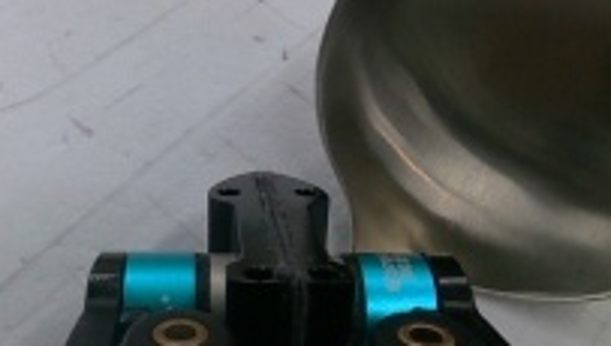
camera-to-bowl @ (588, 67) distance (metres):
0.093
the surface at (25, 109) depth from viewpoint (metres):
0.119
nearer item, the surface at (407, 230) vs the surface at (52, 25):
surface at (407, 230)
